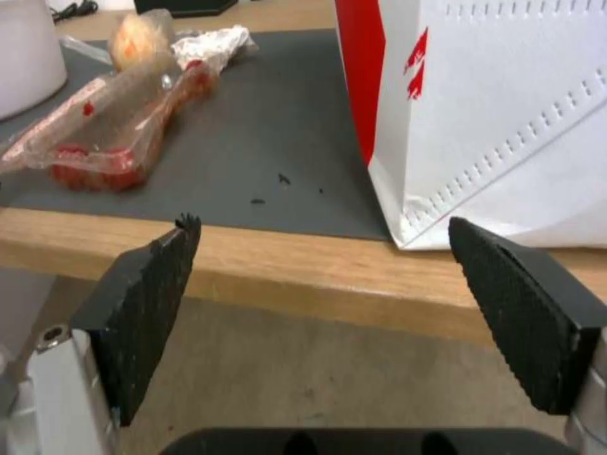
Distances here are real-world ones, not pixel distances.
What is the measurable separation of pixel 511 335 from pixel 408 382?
37.92 inches

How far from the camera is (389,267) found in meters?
0.186

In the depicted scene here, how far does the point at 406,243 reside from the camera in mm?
182

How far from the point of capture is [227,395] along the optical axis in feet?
3.198

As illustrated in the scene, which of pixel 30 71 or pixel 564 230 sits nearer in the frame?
pixel 564 230

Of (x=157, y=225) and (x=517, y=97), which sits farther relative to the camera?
(x=157, y=225)

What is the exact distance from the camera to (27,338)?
3.818 feet

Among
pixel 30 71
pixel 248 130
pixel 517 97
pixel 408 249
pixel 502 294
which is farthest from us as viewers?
pixel 30 71

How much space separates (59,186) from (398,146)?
281 millimetres

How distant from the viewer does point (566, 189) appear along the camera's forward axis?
15.0 cm

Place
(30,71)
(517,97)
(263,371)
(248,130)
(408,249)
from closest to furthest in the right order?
(517,97), (408,249), (248,130), (30,71), (263,371)

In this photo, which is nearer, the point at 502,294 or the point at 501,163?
the point at 502,294

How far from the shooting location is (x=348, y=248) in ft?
0.657

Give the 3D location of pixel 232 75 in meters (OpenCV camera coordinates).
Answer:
(-0.092, -0.148, 0.396)

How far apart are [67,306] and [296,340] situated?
3.072 ft

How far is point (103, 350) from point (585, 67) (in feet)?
0.616

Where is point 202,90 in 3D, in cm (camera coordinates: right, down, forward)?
(-11.9, -12.0, 35.7)

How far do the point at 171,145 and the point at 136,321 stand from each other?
0.785 feet

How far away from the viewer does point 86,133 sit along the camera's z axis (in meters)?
0.280

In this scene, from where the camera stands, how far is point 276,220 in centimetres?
22.1

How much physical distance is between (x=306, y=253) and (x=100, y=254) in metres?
0.145

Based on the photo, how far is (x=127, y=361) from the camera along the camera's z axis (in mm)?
79

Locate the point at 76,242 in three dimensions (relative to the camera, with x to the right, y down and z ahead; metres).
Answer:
(-0.165, 0.008, 0.220)
